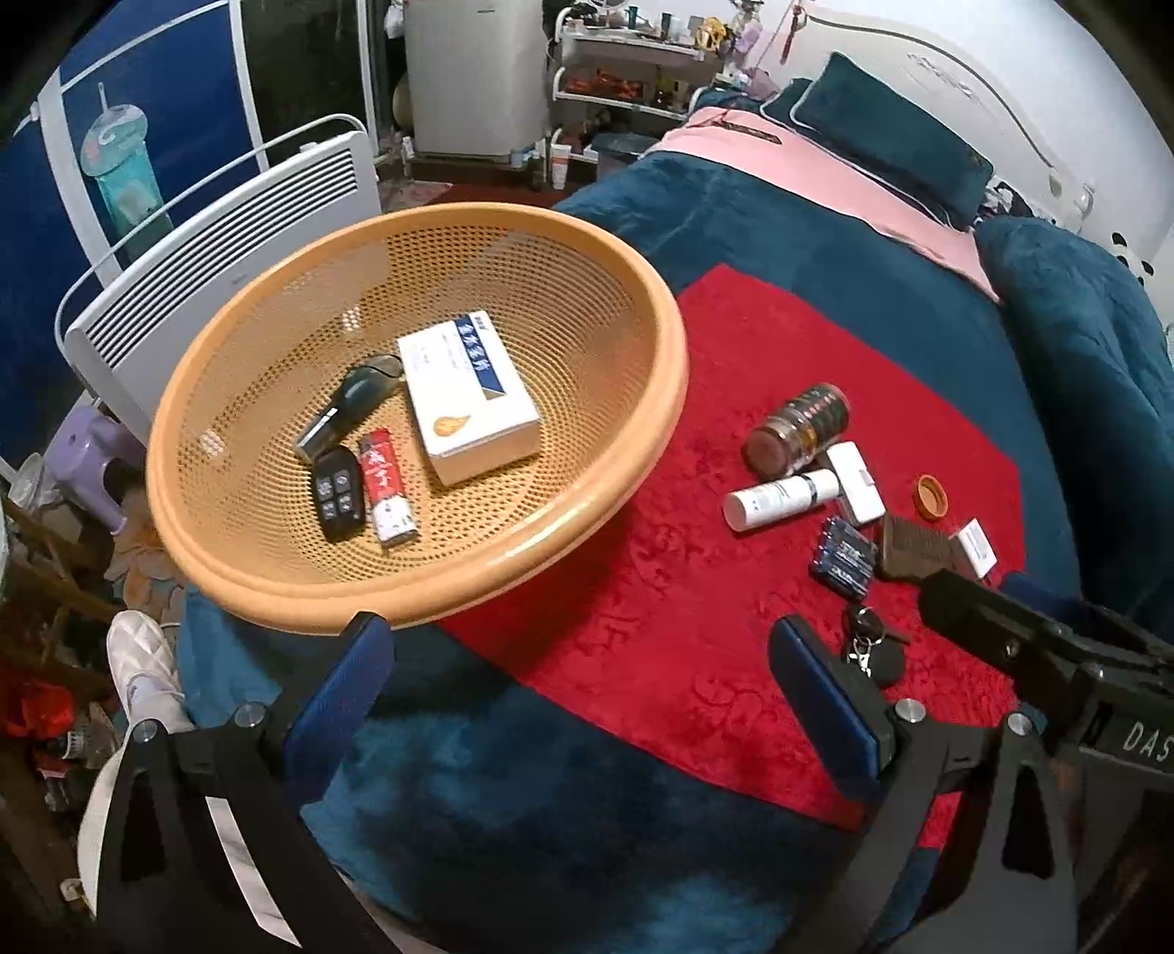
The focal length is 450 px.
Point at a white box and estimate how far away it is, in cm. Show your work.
Position in the image: (478, 422)
Edges: (415, 415), (519, 376)
Size in the image = √((519 − 415)² + (415 − 376)²) = 111 px
True size ≈ 6.2 cm
Distance = focal length × true size ÷ size in the image = 450 × 6.2 ÷ 111 = 25.1 cm
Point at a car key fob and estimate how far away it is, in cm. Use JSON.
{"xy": [336, 485], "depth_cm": 23.4}
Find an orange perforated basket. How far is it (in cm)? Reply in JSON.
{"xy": [585, 316], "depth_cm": 25.6}
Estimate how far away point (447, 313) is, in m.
0.286
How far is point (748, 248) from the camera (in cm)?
45.8
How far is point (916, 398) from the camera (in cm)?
37.1
